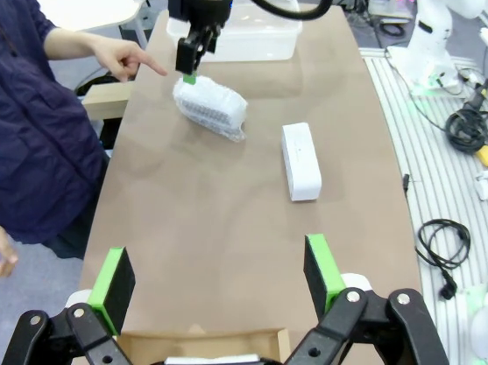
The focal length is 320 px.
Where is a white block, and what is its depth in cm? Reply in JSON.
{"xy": [300, 155], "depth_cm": 52.6}
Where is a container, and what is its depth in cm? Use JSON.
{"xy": [255, 36], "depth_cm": 69.4}
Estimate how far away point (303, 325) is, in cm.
43.6
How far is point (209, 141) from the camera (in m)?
0.65
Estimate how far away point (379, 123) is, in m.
0.63
